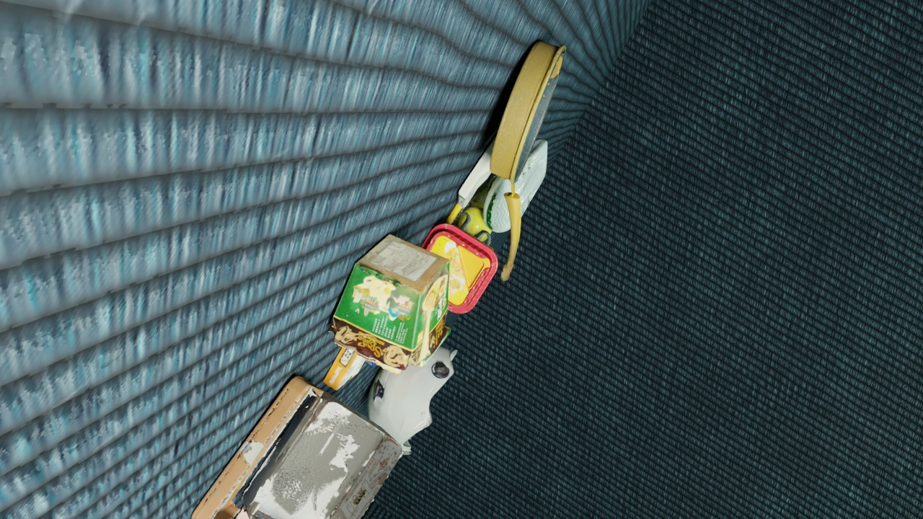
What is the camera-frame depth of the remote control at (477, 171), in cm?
103.2
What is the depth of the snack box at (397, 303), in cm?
72.9
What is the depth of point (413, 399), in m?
1.383
